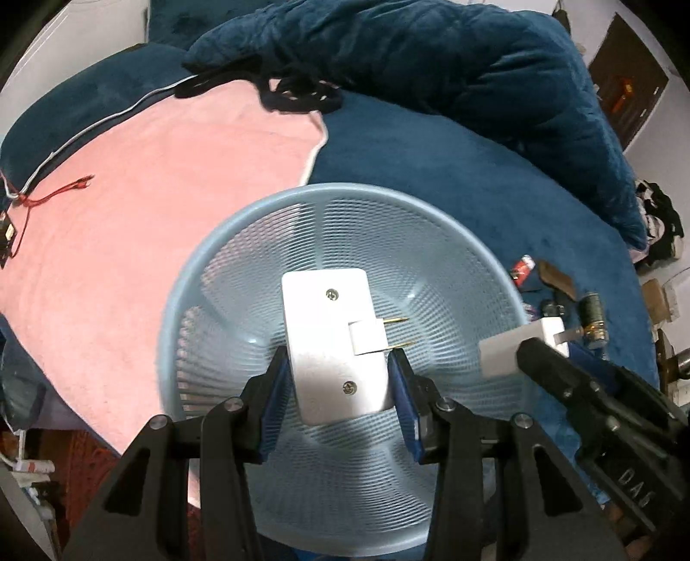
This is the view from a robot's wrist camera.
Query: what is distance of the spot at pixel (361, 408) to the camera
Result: 3.9 inches
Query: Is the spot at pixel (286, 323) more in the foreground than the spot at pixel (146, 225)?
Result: yes
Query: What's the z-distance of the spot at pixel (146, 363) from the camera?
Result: 6.9 inches
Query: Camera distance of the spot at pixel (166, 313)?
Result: 5.2 inches
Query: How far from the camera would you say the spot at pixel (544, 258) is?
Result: 13.7 inches
